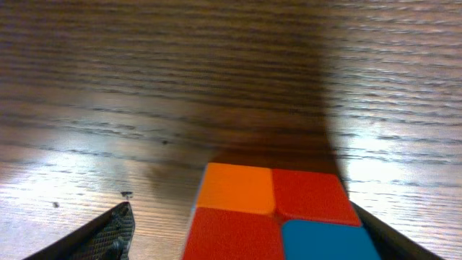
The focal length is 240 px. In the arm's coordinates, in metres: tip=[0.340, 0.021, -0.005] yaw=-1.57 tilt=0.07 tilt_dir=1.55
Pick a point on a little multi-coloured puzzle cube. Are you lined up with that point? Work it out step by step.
Little multi-coloured puzzle cube: at (275, 214)
Spot straight below the gripper: (229, 203)
Offset right in the image: about 0.015 m
Offset up in the image: about 0.020 m, after correcting for the viewing angle (in raw pixels, the point is below the landing spot)
Image right, in the arm's axes = (cos(yaw), sin(yaw)) = (cos(-1.57), sin(-1.57)) = (0.001, -1.000)
Image up, in the arm's axes = (-sin(yaw), cos(yaw)) = (1.000, 0.001)
Move = offset right * image right + offset up * image up = 0.015 * (0.001, -1.000) + 0.020 * (1.000, 0.001) = (0.020, -0.015) m
Goal = tip + move = (0.340, 0.021) + (0.020, -0.015) = (0.360, 0.006) m
Length of the move = sqrt(0.020^2 + (-0.015)^2) = 0.025 m
Lined up (within 0.02 m)? 0.025 >= 0.02, so no
